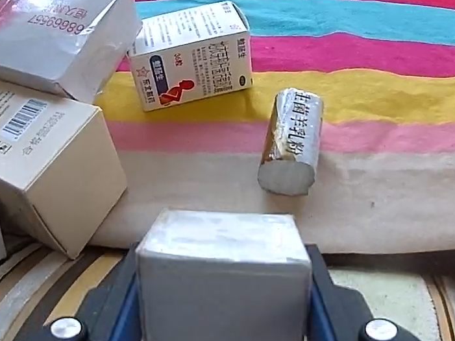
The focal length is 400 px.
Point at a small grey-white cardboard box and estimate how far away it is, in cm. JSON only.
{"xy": [225, 287], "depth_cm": 9.5}
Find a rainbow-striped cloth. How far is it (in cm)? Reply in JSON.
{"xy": [414, 18], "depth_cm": 29.2}
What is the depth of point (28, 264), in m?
0.16
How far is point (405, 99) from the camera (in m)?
0.23
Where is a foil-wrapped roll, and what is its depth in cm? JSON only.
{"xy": [290, 140], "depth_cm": 17.4}
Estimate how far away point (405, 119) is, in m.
0.22
